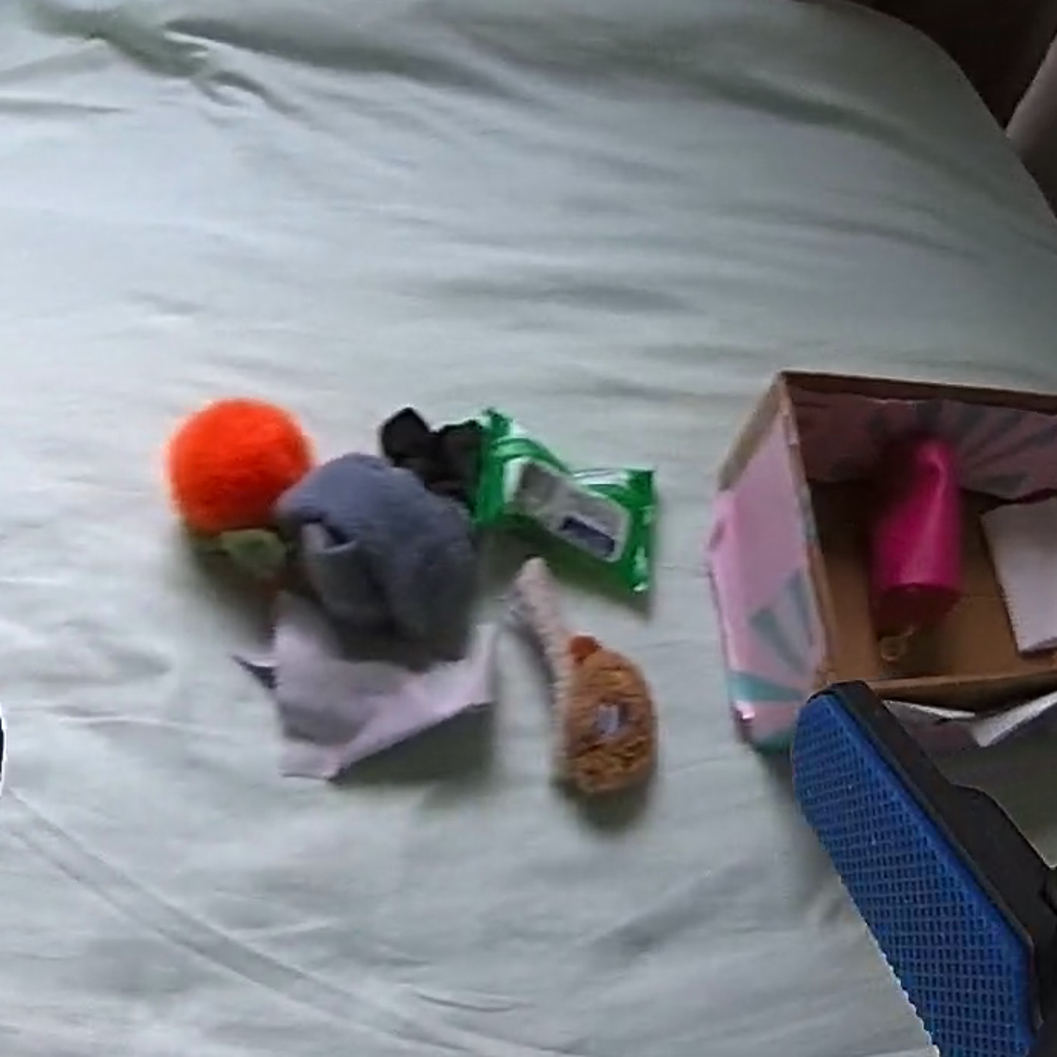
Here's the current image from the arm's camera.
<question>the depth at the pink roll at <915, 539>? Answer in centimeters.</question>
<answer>Roughly 45.0cm from the viewpoint.</answer>
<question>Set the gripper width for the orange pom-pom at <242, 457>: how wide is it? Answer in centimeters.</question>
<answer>Close to 7.2cm.</answer>
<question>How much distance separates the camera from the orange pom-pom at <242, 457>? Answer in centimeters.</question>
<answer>Approximately 45.2cm.</answer>
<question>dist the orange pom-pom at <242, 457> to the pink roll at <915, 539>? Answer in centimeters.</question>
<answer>35.5cm</answer>
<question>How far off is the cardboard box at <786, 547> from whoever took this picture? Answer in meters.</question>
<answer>0.427m or so.</answer>
